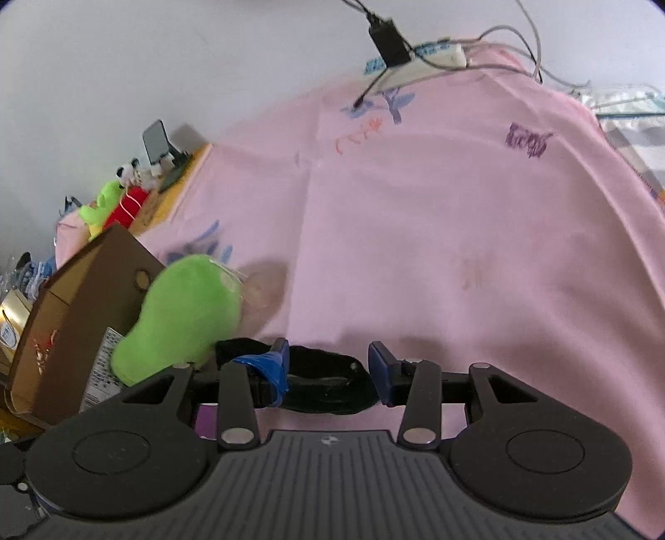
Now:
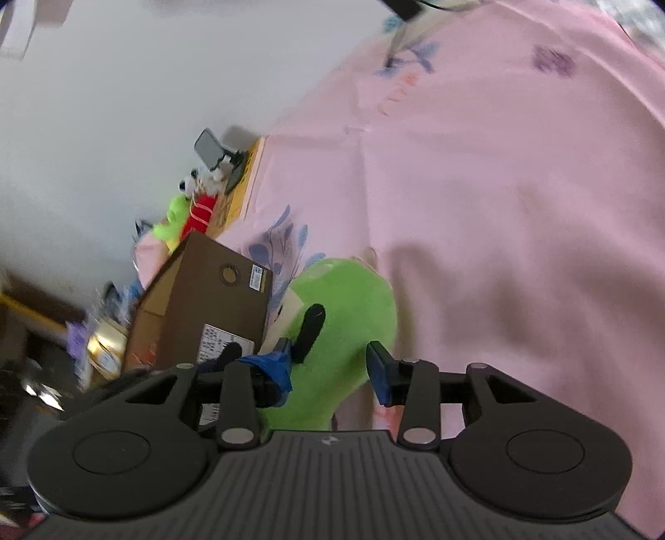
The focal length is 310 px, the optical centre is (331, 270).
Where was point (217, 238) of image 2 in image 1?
[139, 236]
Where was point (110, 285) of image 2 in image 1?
[27, 256]
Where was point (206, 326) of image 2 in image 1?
[108, 330]
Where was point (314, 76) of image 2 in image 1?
[279, 96]
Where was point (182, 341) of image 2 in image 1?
[82, 339]
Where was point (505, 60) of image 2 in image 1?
[477, 128]
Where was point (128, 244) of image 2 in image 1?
[53, 218]
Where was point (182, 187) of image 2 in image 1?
[119, 173]
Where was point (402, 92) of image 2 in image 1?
[363, 135]
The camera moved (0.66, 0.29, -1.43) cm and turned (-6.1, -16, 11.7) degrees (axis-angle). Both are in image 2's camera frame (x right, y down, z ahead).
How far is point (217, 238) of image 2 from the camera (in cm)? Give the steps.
In image 1: (139, 236)
Lens distortion: too large to triangulate
Estimated depth ≈ 57.1 cm
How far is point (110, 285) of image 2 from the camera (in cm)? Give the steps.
In image 1: (27, 256)
Lens distortion: too large to triangulate
Estimated depth ≈ 101.3 cm
